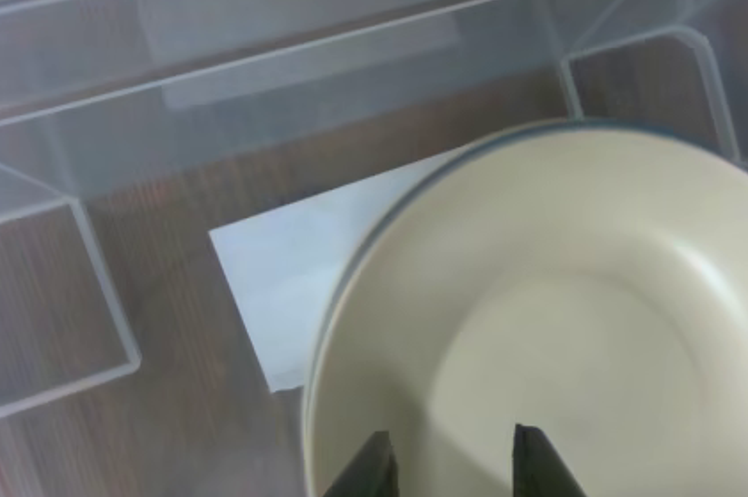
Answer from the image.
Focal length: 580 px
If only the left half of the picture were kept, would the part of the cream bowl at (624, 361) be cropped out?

yes

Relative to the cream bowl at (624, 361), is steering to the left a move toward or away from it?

away from

